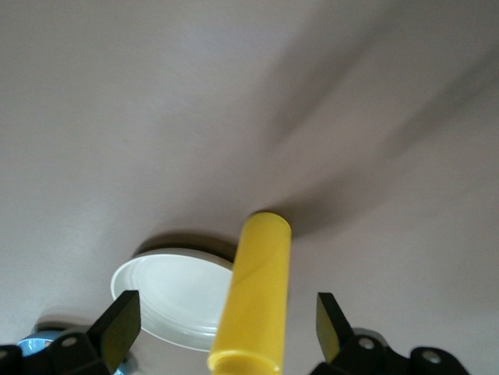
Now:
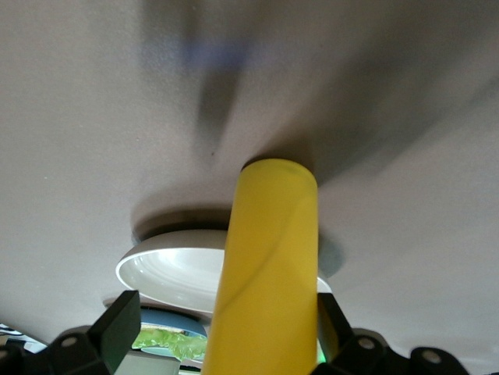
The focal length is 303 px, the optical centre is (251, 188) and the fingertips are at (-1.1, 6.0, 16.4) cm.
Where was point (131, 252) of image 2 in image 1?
[137, 256]
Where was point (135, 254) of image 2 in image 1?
[141, 257]
